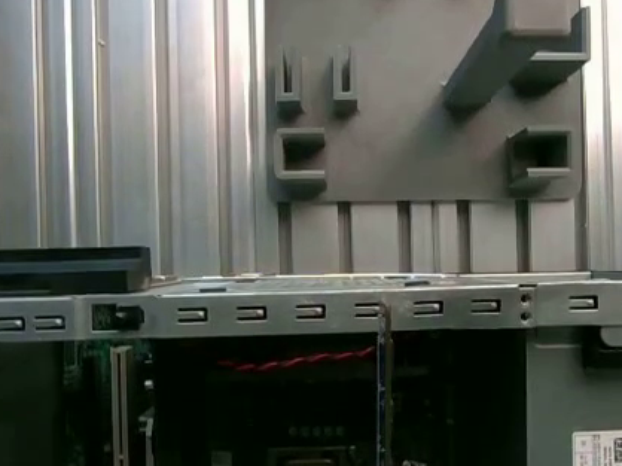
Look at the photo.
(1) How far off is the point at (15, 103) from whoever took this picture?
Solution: The camera is 15.8in from the point at (15, 103).
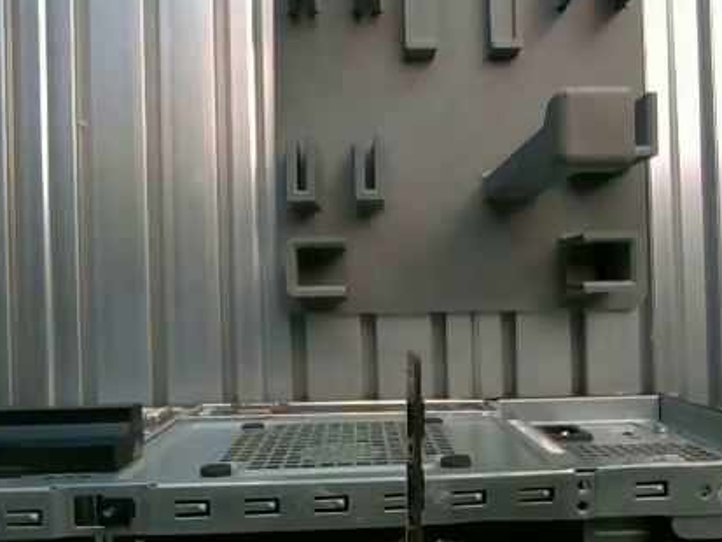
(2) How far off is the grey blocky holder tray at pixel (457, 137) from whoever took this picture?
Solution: The camera is 15.3in from the grey blocky holder tray at pixel (457, 137).
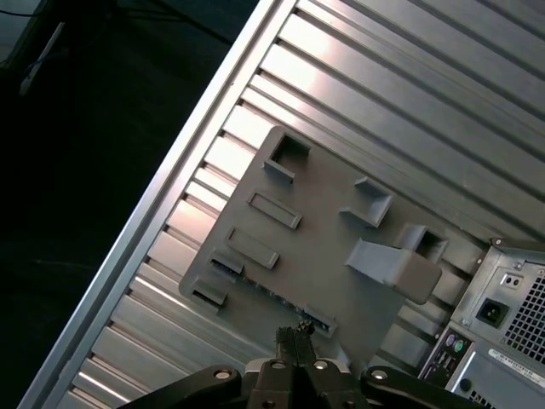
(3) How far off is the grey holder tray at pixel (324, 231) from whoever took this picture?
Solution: The camera is 14.1in from the grey holder tray at pixel (324, 231).
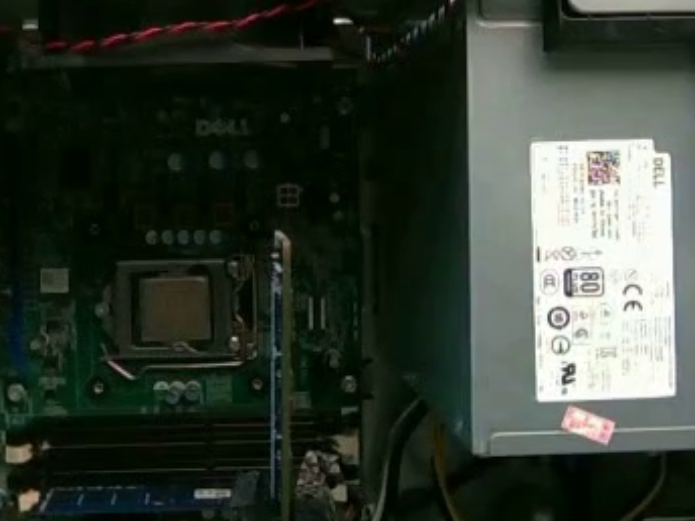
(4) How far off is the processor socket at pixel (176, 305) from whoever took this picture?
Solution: The camera is 14.5in from the processor socket at pixel (176, 305).
